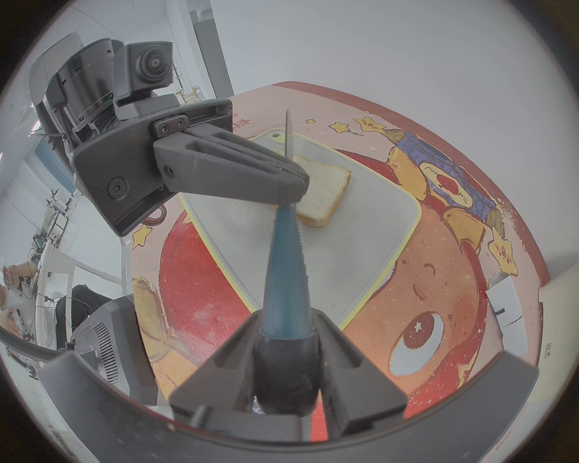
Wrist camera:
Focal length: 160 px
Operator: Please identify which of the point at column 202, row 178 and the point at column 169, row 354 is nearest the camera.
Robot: the point at column 202, row 178
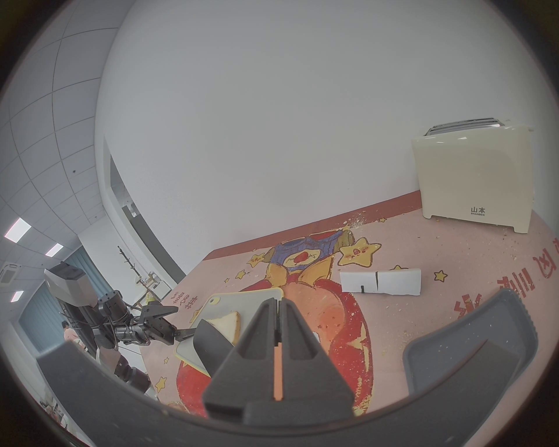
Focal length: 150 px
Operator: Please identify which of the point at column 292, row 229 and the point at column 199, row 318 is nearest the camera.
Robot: the point at column 199, row 318
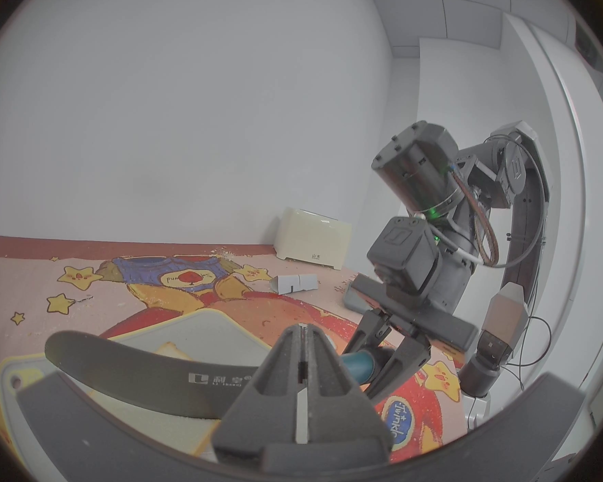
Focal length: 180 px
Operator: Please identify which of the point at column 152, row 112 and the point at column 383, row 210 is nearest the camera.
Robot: the point at column 152, row 112
